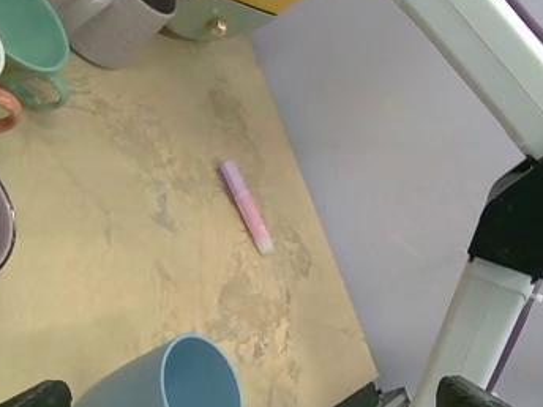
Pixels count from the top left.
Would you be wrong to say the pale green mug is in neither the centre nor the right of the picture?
No.
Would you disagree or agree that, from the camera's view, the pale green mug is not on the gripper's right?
Agree.
